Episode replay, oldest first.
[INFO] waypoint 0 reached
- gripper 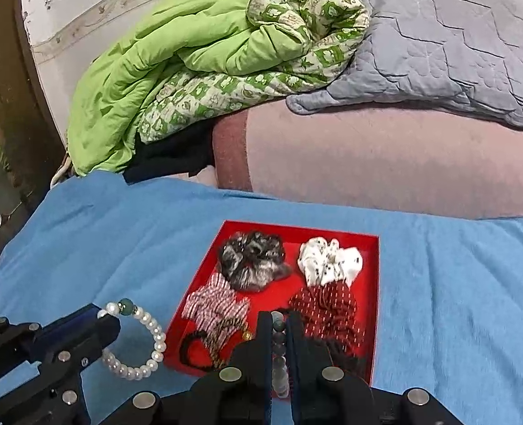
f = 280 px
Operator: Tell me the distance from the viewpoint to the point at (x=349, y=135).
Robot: 45.8 cm from the camera.
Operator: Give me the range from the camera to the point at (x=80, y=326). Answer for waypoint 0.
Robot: Roughly 12.0 cm from the viewpoint.
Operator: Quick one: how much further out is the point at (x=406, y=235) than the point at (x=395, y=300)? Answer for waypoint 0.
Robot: by 9.1 cm
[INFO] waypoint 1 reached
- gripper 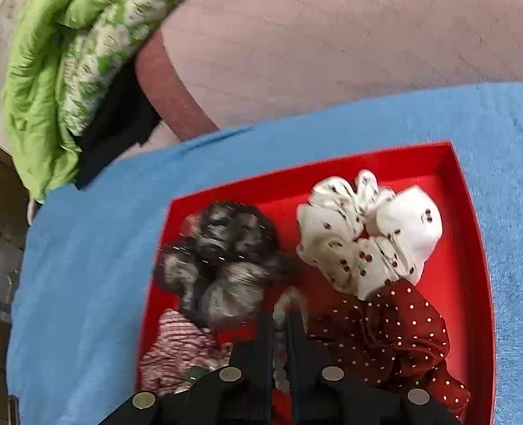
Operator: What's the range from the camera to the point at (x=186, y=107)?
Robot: 33.6 cm from the camera.
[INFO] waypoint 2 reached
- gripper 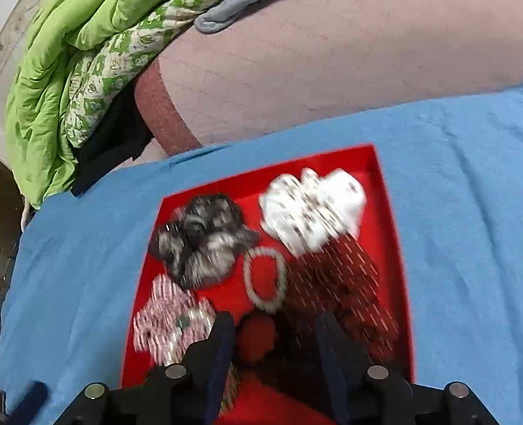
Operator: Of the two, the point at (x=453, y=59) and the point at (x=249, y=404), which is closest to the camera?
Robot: Pretty sure it's the point at (x=249, y=404).
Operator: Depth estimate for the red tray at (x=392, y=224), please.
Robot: Estimated at 17.6 cm.
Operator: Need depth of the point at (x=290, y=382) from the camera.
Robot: It's 15.1 cm away.
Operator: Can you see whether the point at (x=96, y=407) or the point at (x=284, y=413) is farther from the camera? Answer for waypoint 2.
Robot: The point at (x=284, y=413) is deeper.
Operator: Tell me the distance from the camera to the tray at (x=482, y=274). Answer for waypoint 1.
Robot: It's roughly 10.6 cm from the lens.
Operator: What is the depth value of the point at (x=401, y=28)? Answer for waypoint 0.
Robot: The camera is 36.0 cm from the point at (x=401, y=28).
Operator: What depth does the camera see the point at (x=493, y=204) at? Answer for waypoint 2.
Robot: 17.8 cm from the camera.
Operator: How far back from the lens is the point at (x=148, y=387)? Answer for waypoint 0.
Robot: Its depth is about 26.3 cm.
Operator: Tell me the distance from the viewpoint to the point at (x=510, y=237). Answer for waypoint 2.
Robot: Approximately 15.5 cm.
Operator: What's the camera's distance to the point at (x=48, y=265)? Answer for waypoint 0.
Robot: I'd say 44.3 cm.
